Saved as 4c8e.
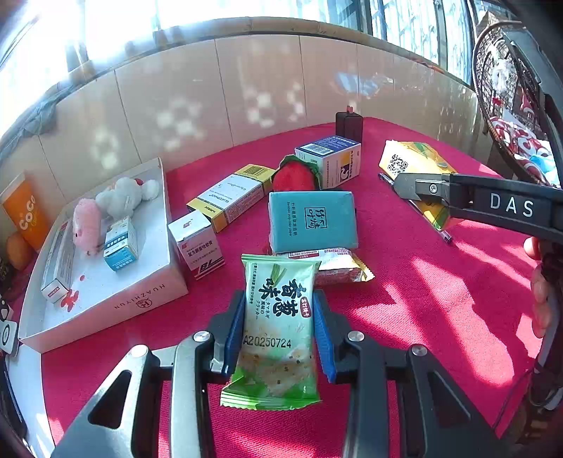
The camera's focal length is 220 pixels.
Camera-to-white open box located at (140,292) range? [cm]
I'd estimate 14.6 centimeters.

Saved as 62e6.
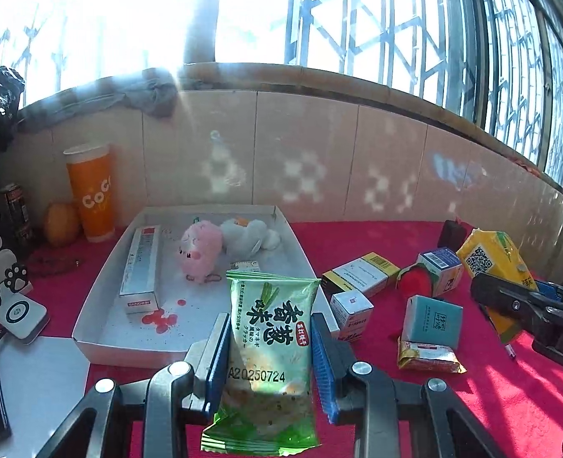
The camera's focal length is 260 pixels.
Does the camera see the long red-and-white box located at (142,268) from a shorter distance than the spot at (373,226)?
yes

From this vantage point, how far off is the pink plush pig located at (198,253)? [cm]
The camera is 30.0 centimeters from the pink plush pig located at (198,253).

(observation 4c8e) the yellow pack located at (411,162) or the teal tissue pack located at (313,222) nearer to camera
That's the yellow pack.

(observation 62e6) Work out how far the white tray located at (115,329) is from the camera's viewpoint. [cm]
Depth: 22.4 centimeters.

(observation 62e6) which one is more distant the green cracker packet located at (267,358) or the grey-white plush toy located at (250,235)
The grey-white plush toy is the more distant one.

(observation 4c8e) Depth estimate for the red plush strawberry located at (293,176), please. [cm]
Depth: 22.6 centimeters.

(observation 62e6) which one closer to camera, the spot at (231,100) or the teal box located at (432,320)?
Pretty sure it's the teal box located at (432,320).

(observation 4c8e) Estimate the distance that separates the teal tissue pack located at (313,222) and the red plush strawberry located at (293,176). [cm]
Just about 7.6 centimeters.

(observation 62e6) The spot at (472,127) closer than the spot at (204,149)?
no

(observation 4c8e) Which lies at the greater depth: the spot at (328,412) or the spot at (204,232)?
I think the spot at (204,232).

